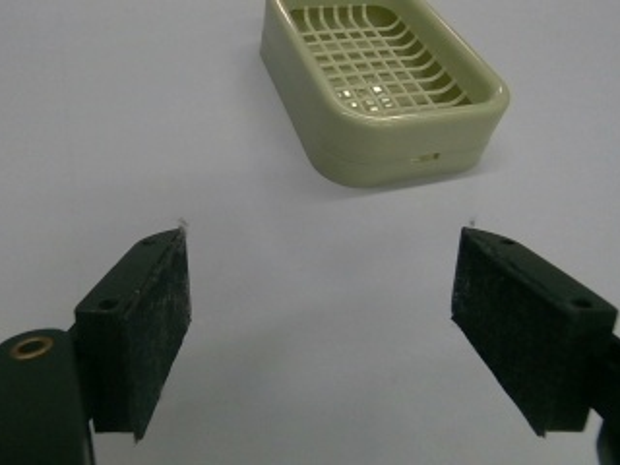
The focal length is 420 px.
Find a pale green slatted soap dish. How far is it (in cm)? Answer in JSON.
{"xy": [394, 95], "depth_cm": 19.6}
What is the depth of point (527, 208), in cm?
18.4
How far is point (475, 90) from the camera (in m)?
0.188
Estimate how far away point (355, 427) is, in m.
0.125
